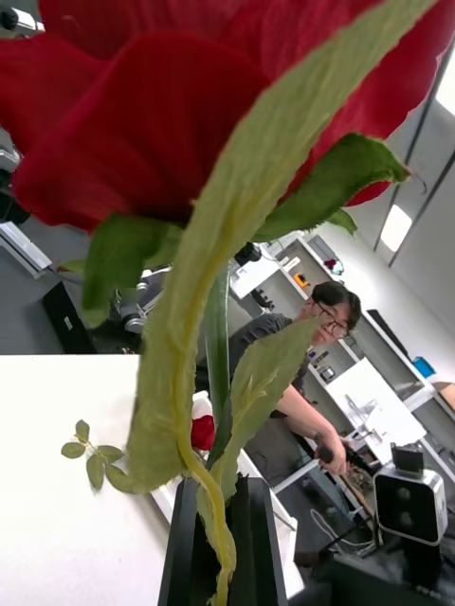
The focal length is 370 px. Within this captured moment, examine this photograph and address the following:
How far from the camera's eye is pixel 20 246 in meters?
2.323

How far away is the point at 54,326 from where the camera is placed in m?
2.191

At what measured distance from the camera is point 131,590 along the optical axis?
1.647ft

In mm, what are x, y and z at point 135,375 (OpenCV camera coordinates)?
(-227, 182, 934)

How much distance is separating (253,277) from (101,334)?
1.256 metres

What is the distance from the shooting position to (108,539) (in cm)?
52.8

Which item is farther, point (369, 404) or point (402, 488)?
point (369, 404)

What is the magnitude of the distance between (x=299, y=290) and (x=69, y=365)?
16.014 feet

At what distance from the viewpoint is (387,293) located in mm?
5303

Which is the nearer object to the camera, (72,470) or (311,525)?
(72,470)

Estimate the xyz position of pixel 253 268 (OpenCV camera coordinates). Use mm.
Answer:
(222, -275, 2936)

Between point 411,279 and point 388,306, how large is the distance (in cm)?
47.9

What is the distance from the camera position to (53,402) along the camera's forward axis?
0.626 m

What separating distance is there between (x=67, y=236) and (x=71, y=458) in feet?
10.329

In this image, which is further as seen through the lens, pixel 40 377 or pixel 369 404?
pixel 369 404

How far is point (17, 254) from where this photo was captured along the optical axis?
2.340 m

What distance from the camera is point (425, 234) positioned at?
4.108 meters

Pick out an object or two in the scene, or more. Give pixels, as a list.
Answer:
- red bloom (189, 115)
